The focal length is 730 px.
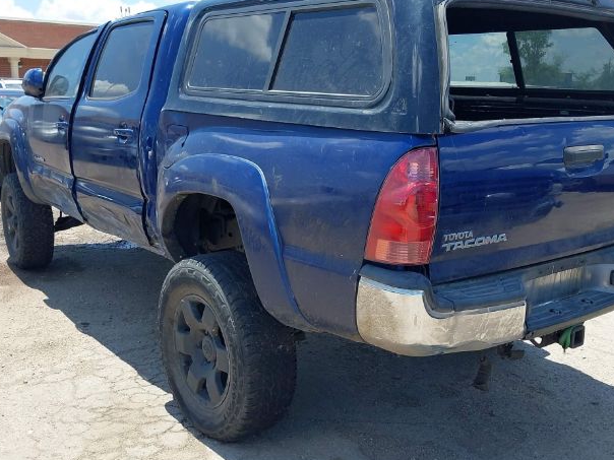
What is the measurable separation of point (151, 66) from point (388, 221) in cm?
216

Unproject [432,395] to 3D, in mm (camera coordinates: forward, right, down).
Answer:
(3998, 686, 904)

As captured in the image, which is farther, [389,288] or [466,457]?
[466,457]

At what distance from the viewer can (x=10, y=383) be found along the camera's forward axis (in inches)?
166

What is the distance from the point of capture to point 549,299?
3079 mm

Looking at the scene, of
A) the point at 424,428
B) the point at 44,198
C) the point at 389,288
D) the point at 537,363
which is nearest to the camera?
the point at 389,288

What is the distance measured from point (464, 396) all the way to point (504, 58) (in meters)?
2.00

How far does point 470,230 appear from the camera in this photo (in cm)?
268

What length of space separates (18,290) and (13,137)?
1265 millimetres

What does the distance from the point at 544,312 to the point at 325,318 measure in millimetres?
909

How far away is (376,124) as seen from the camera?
2687mm

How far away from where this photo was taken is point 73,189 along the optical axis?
512cm

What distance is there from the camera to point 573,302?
3.12 metres

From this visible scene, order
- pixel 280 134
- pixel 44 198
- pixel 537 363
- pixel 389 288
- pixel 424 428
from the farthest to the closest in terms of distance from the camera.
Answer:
pixel 44 198 → pixel 537 363 → pixel 424 428 → pixel 280 134 → pixel 389 288

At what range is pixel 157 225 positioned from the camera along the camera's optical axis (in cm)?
406

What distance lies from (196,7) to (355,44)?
1388 mm

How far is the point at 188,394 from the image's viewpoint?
3.65 meters

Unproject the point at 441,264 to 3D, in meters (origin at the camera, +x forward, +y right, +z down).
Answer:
(2.69, 0.50, 0.13)

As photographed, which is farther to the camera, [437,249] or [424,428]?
[424,428]

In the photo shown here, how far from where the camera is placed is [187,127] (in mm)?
3758

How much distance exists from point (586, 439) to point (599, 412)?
1.07ft

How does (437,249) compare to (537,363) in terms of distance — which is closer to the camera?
(437,249)

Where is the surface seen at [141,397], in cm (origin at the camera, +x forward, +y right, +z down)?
(402, -89, 91)
